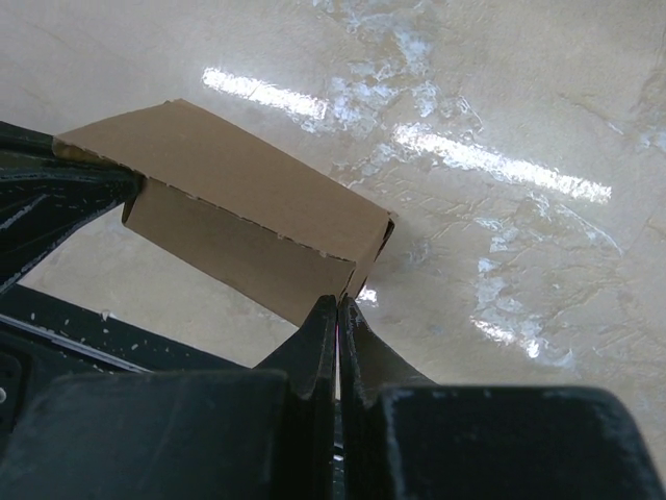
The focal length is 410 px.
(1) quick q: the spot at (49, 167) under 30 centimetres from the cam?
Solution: Yep.
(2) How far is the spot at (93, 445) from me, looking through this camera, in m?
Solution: 0.03 metres.
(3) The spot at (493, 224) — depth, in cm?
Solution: 26 centimetres.
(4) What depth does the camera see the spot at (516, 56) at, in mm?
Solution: 246 millimetres.
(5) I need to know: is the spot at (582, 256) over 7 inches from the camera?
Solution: Yep.
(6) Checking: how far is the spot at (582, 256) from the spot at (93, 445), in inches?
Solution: 11 inches.
